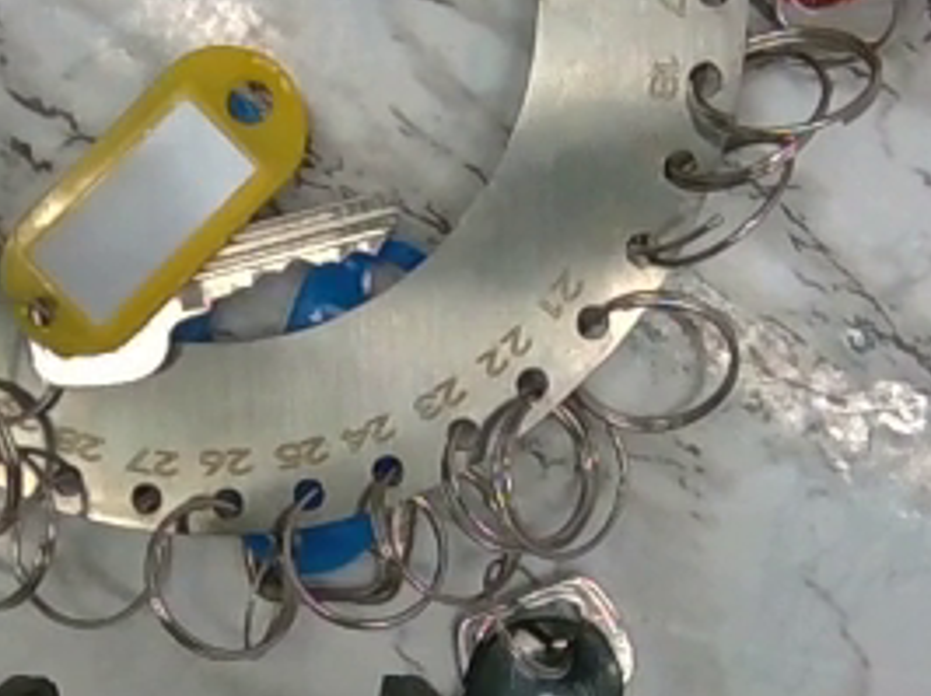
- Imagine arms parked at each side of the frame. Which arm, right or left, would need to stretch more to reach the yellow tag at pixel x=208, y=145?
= right
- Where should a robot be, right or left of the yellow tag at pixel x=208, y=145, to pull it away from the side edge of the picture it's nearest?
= right
